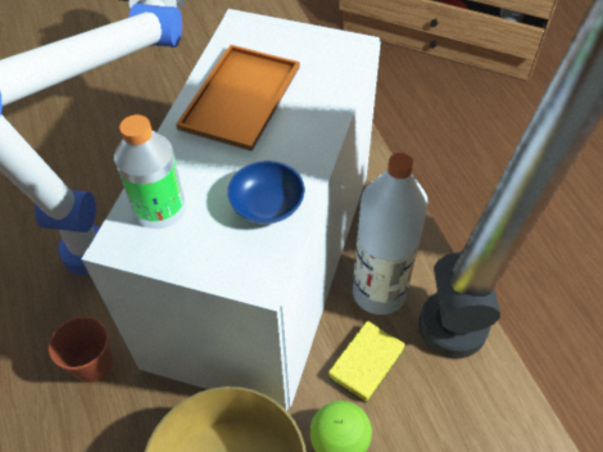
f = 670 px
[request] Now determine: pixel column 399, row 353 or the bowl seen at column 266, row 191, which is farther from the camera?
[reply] pixel column 399, row 353
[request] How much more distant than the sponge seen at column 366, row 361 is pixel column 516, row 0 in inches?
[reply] 50.6
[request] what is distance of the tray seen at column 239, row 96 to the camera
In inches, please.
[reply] 35.5
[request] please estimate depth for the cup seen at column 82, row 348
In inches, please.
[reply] 39.7
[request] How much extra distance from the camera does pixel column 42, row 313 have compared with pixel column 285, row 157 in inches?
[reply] 8.5
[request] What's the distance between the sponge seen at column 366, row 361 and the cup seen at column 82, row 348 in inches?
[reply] 16.8
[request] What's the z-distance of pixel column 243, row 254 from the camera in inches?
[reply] 29.8
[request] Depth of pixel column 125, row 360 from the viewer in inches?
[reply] 39.7
